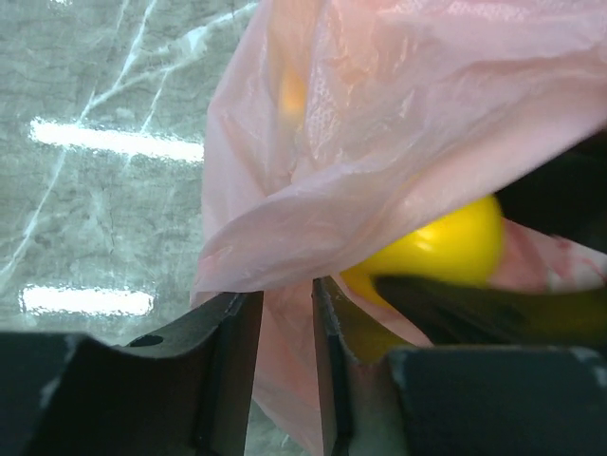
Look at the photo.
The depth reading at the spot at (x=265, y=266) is 13.1 cm.
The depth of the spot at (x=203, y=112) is 20.6 cm.
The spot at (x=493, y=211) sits 16.3 cm from the camera.
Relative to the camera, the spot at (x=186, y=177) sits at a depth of 20.5 cm.
